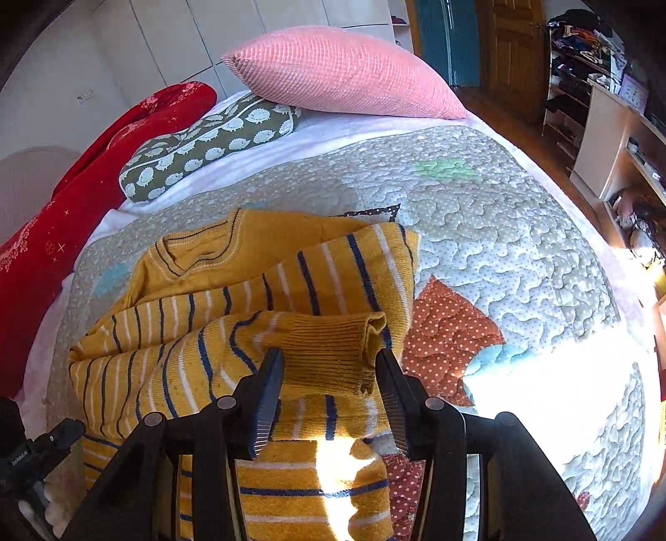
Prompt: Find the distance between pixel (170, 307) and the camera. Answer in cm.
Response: Approx. 23 cm.

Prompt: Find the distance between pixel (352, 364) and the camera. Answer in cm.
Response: Approx. 11 cm.

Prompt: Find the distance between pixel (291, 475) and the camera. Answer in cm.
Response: Approx. 14 cm.

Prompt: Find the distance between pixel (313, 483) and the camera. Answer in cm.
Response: Approx. 13 cm.

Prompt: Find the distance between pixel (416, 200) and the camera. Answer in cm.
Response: Approx. 23 cm.

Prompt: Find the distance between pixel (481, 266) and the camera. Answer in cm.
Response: Approx. 19 cm.

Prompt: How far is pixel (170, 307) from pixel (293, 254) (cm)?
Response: Approx. 14 cm.

